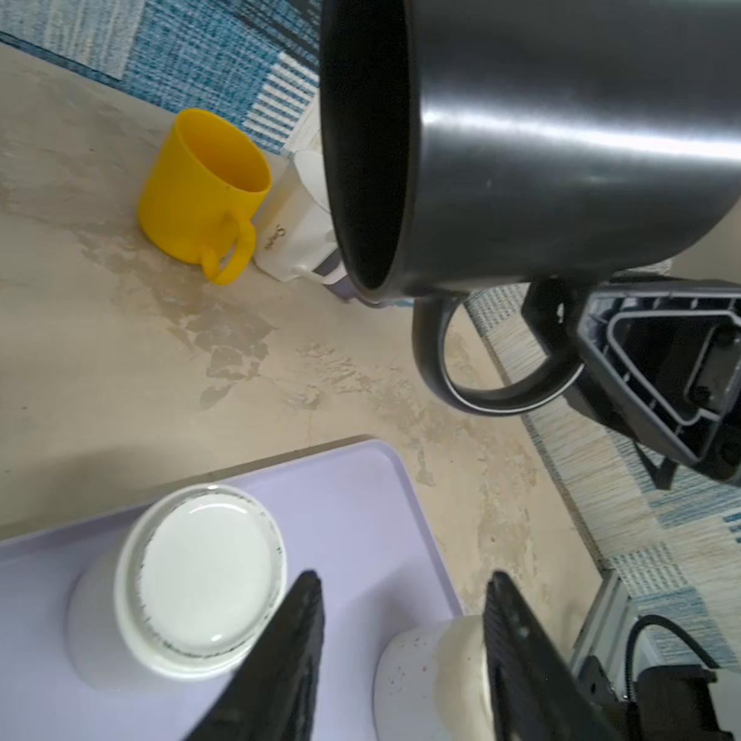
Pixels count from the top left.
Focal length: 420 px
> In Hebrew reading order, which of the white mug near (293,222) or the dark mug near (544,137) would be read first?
the dark mug
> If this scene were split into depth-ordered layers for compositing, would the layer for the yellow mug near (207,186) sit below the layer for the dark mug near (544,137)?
yes
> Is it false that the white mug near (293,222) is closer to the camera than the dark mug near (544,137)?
yes
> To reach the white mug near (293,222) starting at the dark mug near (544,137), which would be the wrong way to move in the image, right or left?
right
